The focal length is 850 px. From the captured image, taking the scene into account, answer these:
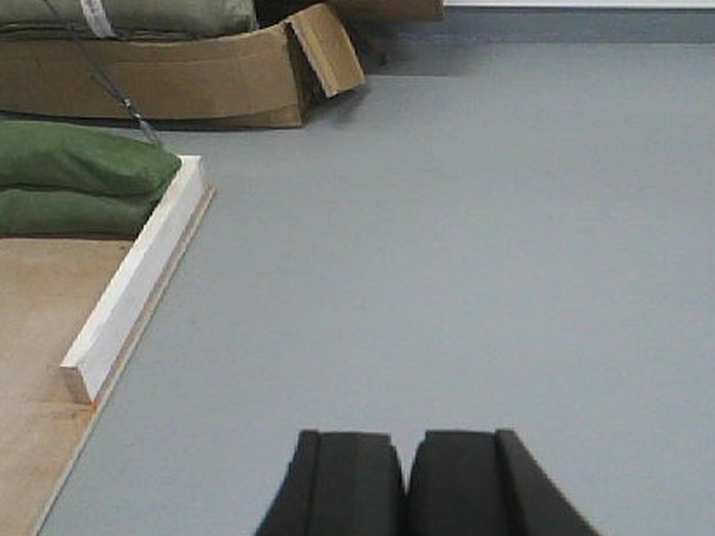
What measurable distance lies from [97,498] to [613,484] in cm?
74.7

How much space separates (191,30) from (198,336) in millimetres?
818

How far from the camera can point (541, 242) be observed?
172.5cm

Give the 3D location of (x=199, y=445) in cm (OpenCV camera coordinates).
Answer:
(-24.2, 27.5, 134.5)

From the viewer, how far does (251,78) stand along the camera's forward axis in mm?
2082

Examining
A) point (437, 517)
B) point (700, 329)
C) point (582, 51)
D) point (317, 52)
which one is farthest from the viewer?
point (582, 51)

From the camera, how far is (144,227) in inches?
65.51

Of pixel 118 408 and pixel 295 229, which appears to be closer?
pixel 118 408

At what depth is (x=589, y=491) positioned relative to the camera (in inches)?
48.15

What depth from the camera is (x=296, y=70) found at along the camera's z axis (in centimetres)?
213.5

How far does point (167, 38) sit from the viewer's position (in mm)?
2039

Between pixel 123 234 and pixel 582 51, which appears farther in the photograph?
pixel 582 51

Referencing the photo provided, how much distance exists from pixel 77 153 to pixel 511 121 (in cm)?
104.3

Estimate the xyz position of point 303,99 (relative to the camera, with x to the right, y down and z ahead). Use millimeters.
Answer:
(-136, -432, 2202)

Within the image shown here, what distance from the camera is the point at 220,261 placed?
1.740m

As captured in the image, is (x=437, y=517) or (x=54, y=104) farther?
(x=54, y=104)

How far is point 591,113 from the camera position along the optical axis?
2169mm

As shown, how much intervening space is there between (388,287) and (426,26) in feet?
4.068

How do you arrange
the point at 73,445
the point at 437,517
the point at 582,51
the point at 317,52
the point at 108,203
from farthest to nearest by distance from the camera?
the point at 582,51, the point at 317,52, the point at 108,203, the point at 73,445, the point at 437,517

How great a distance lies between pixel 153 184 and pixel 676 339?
3.386 feet

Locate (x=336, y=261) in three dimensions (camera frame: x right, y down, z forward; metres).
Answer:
(-0.041, -0.012, 1.717)

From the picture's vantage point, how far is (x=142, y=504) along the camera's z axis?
126.4 centimetres

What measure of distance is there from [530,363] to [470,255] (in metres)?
0.330
